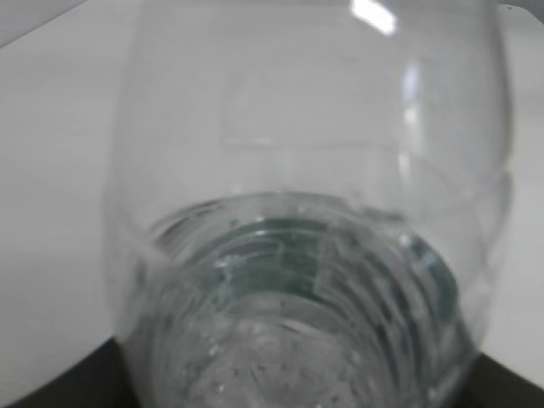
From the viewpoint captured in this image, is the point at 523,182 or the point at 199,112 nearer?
the point at 523,182

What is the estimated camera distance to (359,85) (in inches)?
14.92

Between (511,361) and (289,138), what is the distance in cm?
19.3

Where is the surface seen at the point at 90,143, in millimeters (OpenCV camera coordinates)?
(-130, -34, 301)

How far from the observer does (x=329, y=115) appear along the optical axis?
0.338m

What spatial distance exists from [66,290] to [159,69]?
0.831 ft

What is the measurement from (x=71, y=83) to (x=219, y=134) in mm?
168

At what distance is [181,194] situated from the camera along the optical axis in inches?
10.03

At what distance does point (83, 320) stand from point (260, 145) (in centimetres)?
16.2

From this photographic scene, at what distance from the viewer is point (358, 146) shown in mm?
301

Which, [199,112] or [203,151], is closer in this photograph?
[203,151]

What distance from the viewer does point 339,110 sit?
1.126 ft

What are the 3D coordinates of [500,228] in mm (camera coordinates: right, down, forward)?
(128, 21, 236)

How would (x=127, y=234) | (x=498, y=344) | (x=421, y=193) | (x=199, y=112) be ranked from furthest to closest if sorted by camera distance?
(x=199, y=112), (x=421, y=193), (x=127, y=234), (x=498, y=344)

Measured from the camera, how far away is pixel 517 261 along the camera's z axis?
21.0cm

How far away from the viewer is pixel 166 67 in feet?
1.294

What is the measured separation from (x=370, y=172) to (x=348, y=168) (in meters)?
0.014

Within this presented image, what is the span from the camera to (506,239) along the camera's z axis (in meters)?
0.224

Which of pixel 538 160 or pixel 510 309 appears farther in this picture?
pixel 538 160

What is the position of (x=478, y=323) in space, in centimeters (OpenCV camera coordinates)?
(9.2, 6.0, 18.9)

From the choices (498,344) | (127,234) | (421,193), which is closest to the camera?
(498,344)

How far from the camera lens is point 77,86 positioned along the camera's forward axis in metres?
0.377

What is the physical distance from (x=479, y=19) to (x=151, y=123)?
424 millimetres
